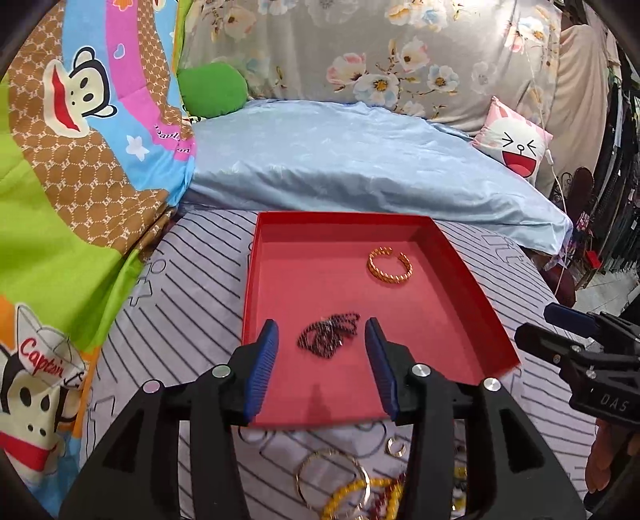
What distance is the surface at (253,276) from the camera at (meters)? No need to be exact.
About 0.23 meters.
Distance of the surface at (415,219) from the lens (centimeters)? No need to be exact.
Close to 33 centimeters.
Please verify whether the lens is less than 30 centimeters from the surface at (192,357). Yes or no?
Yes
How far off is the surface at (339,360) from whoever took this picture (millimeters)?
That's 213 millimeters.
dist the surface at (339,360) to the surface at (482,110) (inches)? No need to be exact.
Best guess: 54 inches.
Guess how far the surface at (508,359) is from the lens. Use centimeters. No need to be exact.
That's 17 centimeters.
